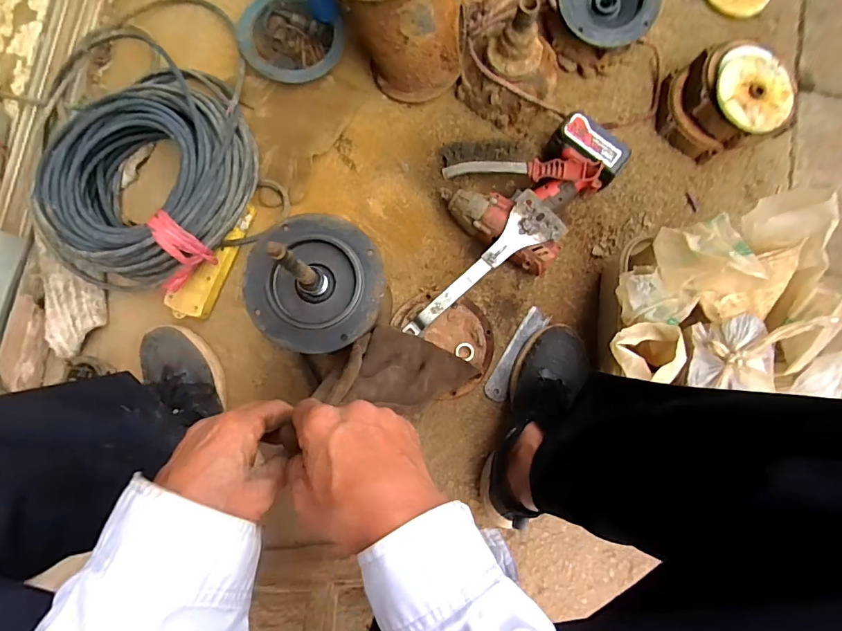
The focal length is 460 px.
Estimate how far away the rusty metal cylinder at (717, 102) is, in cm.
73.0
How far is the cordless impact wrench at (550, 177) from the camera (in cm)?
69.1
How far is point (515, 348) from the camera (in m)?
0.690
